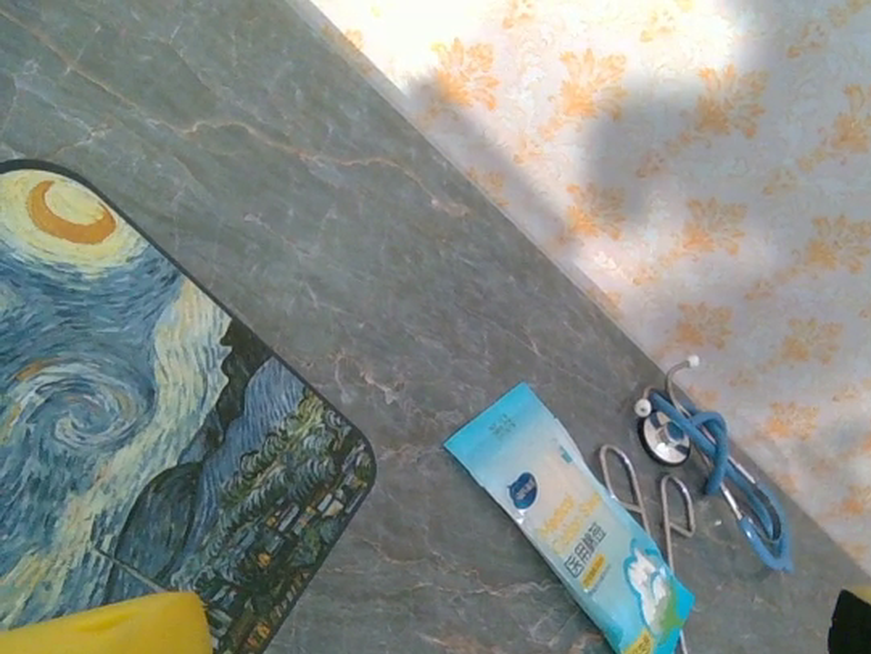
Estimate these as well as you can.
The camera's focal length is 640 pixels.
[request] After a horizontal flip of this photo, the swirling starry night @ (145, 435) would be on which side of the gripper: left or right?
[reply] right
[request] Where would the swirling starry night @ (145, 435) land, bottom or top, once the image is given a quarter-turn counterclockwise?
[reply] bottom
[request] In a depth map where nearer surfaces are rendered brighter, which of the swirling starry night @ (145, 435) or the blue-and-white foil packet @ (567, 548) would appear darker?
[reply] the blue-and-white foil packet
